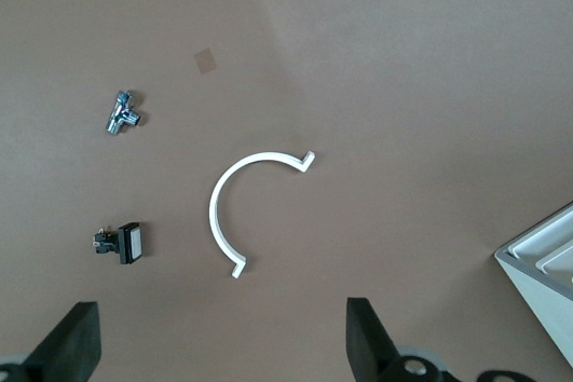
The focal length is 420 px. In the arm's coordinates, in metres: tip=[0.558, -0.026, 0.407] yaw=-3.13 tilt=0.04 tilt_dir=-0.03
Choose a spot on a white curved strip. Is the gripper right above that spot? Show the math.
White curved strip: pixel (261, 157)
Going straight down, the gripper lands at: (256, 169)
Error right in the image ≈ 0.008 m
Error up in the image ≈ 0.018 m
Image right, in the arm's axes = (cos(yaw), sin(yaw)) = (cos(-3.13), sin(-3.13)) = (-1.000, -0.012)
Image up, in the arm's axes = (-sin(yaw), cos(yaw)) = (0.012, -1.000)
Move = error right × image right + error up × image up = 0.008 × (-1.000, -0.012) + 0.018 × (0.012, -1.000) = (-0.008, -0.018) m
New position = tip + move = (0.558, -0.026) + (-0.008, -0.018) = (0.550, -0.044) m
Distance to move = √((-0.008)² + (-0.018)²) = 0.01970 m
Lined up (within 0.02 m)? 0.01970 < 0.02, so yes
